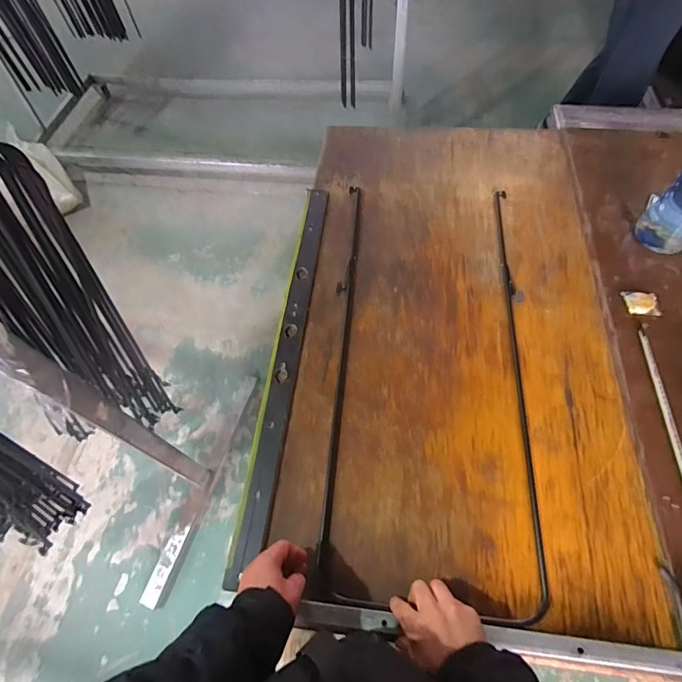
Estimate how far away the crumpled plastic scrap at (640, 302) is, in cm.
84.4
